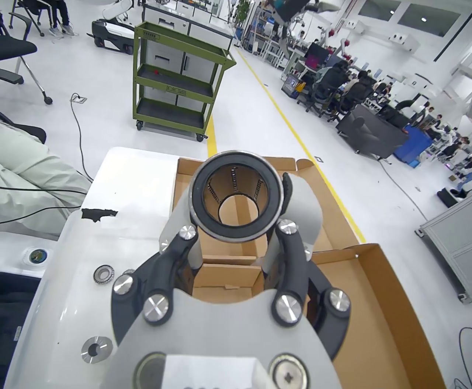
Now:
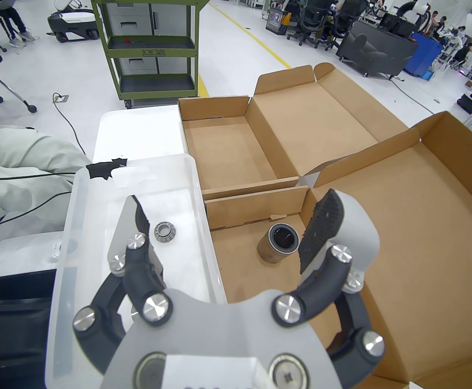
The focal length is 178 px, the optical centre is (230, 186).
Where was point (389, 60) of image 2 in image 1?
[380, 144]
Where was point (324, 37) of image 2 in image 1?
[329, 109]
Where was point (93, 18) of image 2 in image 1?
[133, 37]
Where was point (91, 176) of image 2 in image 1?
[83, 216]
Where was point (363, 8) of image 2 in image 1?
[367, 95]
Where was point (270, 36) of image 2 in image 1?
[283, 97]
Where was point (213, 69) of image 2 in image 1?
[226, 112]
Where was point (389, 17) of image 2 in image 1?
[388, 109]
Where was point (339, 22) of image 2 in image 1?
[344, 101]
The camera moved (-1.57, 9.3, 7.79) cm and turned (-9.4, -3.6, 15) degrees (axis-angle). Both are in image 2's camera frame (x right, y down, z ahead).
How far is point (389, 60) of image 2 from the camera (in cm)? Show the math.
Same point in image 1: (380, 144)
Lens distortion: too large to triangulate
Depth by eye: about 248.7 cm
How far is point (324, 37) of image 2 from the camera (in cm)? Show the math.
Same point in image 1: (329, 109)
Lens distortion: too large to triangulate
Depth by eye: about 314.0 cm
